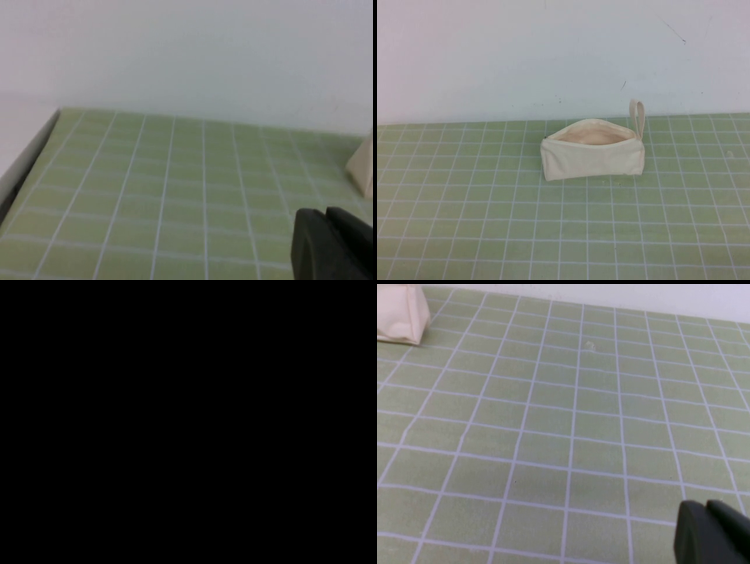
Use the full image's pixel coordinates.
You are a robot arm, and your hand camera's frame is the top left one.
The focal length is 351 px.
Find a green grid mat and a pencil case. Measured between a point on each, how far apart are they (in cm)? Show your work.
Green grid mat: pixel (174, 192), depth ≈ 43.1 cm
Pencil case: pixel (362, 165), depth ≈ 48.6 cm
Offset across the image ≈ 25.8 cm
Depth offset = 48.6 - 43.1 = 5.5 cm
Total distance = sqrt(offset across the image^2 + depth offset^2) = sqrt(25.8^2 + 5.5^2) = 26.4 cm
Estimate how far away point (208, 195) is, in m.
0.435
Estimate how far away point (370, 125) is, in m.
0.649
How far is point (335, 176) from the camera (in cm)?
51.2
